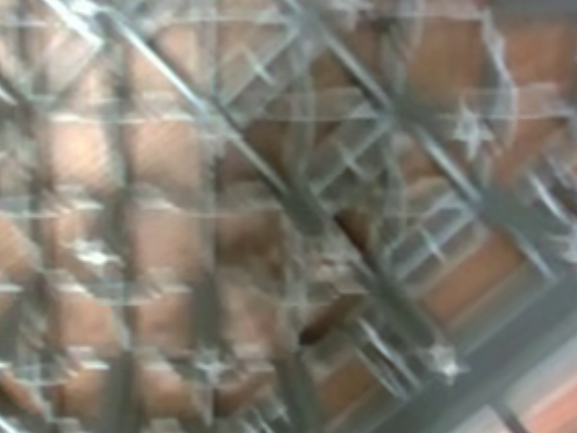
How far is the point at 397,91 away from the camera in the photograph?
0.931 feet

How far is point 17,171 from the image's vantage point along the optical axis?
0.272 m

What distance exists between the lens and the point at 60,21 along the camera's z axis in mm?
260

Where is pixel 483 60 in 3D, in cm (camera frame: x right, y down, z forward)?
(7.4, -6.1, 28.9)

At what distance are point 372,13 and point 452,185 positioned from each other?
0.078 meters

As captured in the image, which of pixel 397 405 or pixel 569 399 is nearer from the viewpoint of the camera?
pixel 569 399

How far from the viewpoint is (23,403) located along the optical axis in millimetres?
296

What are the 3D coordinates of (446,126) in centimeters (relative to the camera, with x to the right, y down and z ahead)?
(6.2, -3.6, 29.4)

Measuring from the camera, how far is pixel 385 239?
301 mm

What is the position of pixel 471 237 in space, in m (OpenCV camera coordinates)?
(0.074, 0.009, 0.303)

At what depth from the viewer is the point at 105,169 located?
0.913 ft

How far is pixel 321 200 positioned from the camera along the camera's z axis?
0.293m

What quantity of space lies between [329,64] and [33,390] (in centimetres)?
19.7

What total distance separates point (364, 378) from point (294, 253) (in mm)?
68

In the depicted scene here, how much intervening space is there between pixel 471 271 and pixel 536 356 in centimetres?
4.3

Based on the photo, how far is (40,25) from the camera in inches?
10.19

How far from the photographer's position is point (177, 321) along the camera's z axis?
0.298 m

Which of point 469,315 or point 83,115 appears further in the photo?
point 469,315

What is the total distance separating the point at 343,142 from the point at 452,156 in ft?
0.152

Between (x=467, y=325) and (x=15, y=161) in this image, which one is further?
(x=467, y=325)

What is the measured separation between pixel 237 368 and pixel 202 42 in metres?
0.145
